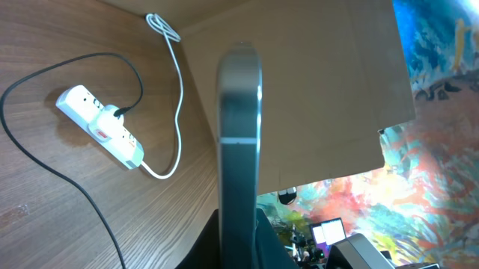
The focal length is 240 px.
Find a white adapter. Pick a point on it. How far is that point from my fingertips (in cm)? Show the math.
Where the fingertips would meet: pixel (237, 221), depth ~ 9.5 cm
White adapter: pixel (92, 115), depth ~ 45.3 cm
Ahead = object depth - fingertip depth = 45.3 - 9.5 = 35.8 cm
Right of the fingertips ~ -27.6 cm
Down from the fingertips ~ -7.2 cm
Straight-line distance = sqrt(ahead**2 + right**2 + down**2) = sqrt(35.8**2 + (-27.6)**2 + (-7.2)**2) = 45.8 cm
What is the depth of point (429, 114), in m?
2.116
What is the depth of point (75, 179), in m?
0.419
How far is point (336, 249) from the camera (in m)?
0.161
